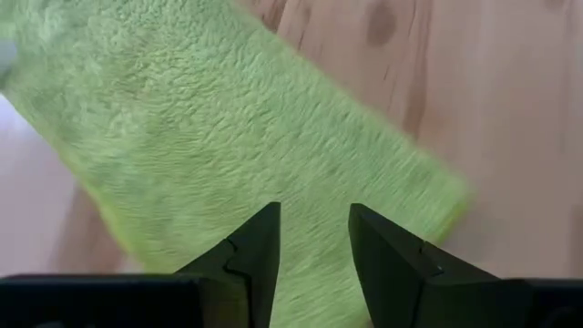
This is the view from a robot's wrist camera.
In this image, the depth of pixel x=484, y=30 is roughly 7.1in.
Between pixel x=250, y=42 and pixel x=135, y=218, the lens is nearest to pixel x=135, y=218.
The distance of pixel x=135, y=218 from pixel x=416, y=90 is about 6.7in.
In camera coordinates, pixel x=438, y=121 has a depth of 6.6in.
The depth of pixel x=416, y=90 is 6.8in.
The straight-line distance between pixel x=134, y=108 and pixel x=434, y=154 is 6.7in.
